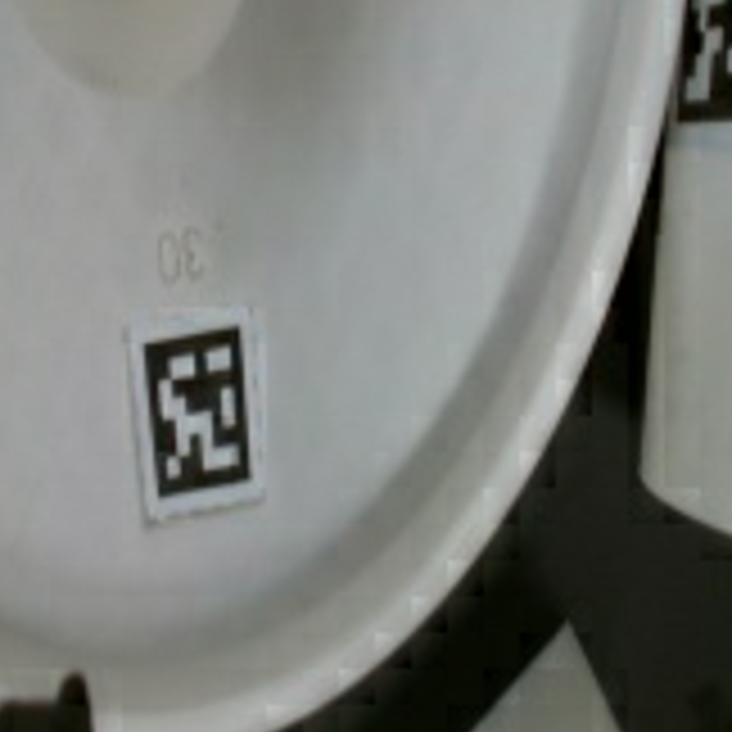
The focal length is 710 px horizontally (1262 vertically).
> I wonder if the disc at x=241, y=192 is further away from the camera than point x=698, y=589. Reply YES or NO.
NO
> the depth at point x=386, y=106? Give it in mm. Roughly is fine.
approximately 143 millimeters
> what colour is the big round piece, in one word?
white
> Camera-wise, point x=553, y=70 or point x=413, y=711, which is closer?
point x=553, y=70
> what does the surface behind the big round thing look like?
dark, nearly black
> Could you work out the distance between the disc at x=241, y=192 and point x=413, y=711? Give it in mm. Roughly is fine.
approximately 85 millimeters
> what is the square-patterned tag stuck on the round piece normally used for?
letting a camera identify and locate it
